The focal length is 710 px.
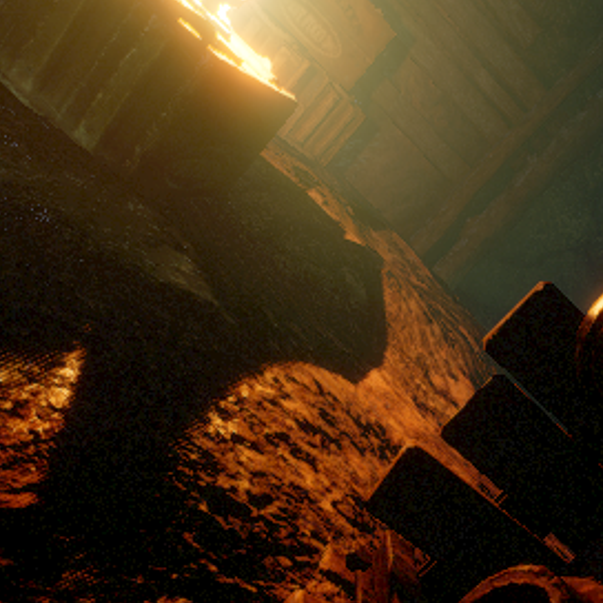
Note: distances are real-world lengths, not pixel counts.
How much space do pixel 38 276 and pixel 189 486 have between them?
2.00 feet

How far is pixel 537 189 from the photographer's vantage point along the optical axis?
24.0 feet

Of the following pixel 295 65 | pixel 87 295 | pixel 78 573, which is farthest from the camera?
pixel 295 65

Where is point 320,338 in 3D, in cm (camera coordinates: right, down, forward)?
(10, 19, 339)

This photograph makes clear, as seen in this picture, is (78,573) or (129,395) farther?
(129,395)

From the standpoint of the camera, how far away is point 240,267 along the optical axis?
3.40 meters

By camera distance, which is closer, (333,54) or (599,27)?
(333,54)

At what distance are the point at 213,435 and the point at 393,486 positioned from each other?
0.43 metres

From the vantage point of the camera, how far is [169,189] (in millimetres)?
3127

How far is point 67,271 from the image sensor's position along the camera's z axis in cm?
182

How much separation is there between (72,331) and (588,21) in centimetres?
737

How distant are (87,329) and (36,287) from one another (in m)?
0.14

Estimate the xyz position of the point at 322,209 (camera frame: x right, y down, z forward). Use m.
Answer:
(0.16, -0.55, 4.82)

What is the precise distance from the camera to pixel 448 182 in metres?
7.94

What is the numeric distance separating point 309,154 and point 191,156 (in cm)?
396

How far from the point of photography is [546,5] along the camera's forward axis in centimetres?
748

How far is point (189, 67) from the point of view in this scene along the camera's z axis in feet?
8.86

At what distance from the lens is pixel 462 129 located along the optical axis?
7.83m

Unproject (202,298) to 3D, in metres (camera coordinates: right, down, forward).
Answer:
(-0.28, 0.01, 2.25)

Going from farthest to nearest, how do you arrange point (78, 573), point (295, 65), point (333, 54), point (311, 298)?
point (333, 54) → point (295, 65) → point (311, 298) → point (78, 573)

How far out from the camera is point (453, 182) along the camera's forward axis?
7.66 meters

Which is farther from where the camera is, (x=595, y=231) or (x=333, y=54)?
(x=595, y=231)

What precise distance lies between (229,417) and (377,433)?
41.4 inches
